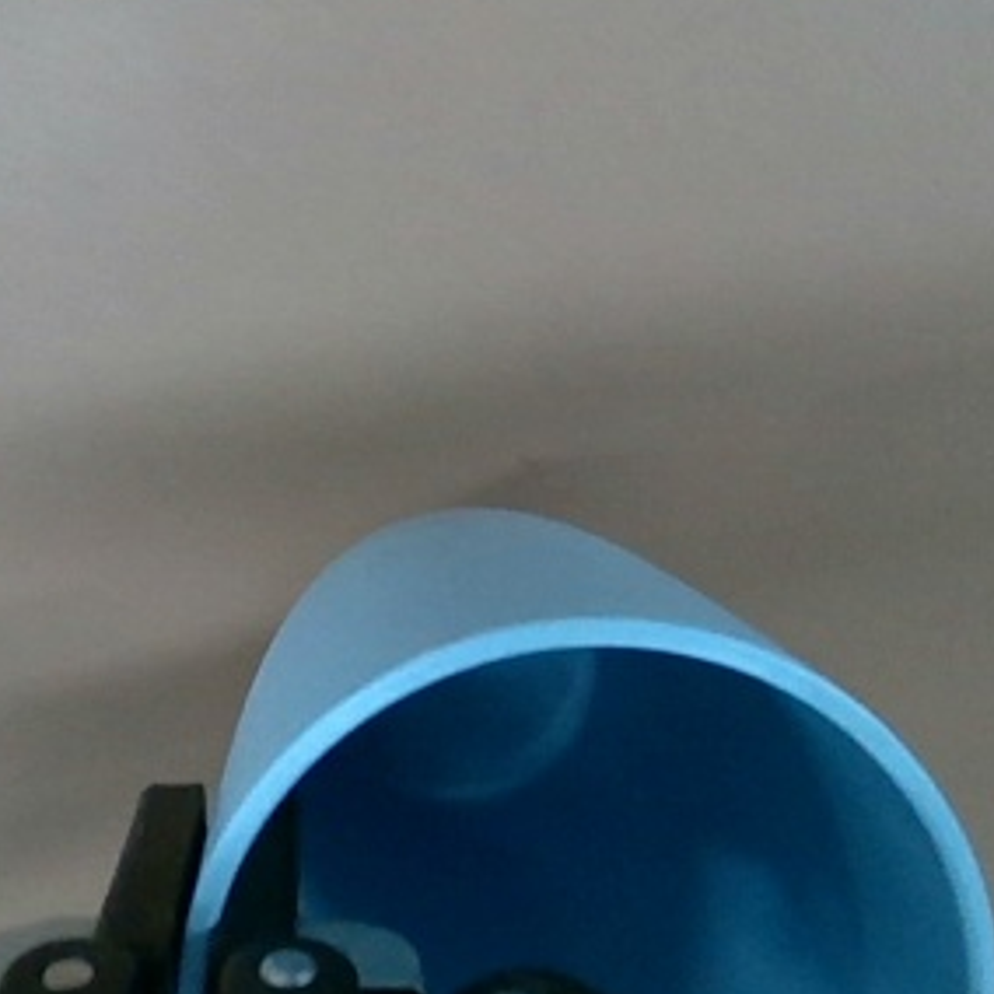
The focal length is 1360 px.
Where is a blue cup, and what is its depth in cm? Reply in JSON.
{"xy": [540, 757], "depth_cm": 24.8}
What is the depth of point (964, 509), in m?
0.298
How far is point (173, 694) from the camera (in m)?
0.299
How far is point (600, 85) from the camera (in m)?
0.290
